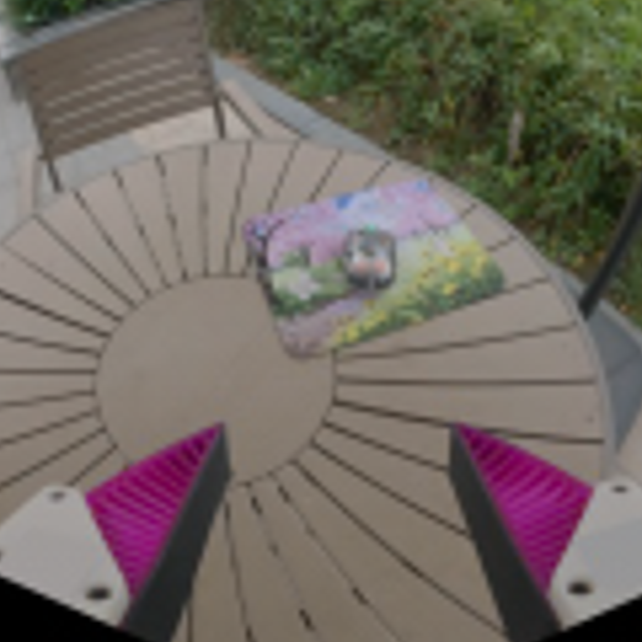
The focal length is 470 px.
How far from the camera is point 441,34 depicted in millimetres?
1690

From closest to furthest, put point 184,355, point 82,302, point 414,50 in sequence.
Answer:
point 184,355 → point 82,302 → point 414,50

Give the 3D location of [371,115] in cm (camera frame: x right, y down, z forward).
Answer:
(23.8, -97.1, 206.1)

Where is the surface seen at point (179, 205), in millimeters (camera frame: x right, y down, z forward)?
(-198, -155, 615)

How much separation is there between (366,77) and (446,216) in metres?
1.85

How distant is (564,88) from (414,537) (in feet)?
5.29

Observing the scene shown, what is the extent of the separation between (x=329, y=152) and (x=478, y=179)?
1.28m

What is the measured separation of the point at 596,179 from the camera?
4.574ft

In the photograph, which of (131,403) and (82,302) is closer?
(131,403)

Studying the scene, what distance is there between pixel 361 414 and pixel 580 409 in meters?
0.23

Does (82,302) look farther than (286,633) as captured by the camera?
Yes

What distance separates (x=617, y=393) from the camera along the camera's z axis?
111.9 centimetres

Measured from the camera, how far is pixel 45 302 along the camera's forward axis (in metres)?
0.52

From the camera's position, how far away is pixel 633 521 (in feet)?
0.27

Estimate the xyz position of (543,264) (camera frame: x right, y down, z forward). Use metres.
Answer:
(0.281, -0.065, 0.545)

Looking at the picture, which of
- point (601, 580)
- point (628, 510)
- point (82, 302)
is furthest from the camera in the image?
point (82, 302)

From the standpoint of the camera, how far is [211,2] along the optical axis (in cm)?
248.9

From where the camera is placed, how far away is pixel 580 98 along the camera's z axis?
1.31 m

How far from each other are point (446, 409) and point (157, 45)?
105.7 cm

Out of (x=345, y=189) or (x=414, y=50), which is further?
(x=414, y=50)

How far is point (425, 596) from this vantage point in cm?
33.7

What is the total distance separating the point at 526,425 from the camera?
1.393 feet

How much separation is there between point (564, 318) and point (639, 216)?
0.48 m
